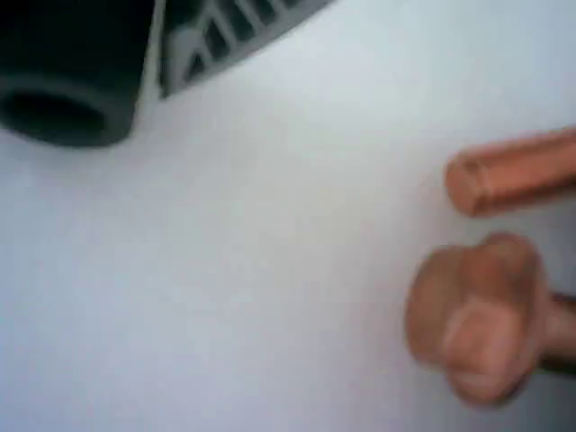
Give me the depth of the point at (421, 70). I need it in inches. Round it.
about 5 inches
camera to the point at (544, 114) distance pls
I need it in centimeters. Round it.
about 13 centimeters
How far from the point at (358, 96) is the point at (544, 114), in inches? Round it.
about 2 inches
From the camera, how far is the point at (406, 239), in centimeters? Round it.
about 14 centimeters
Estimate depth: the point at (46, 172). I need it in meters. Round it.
about 0.14 meters
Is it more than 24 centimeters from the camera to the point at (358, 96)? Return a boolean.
false
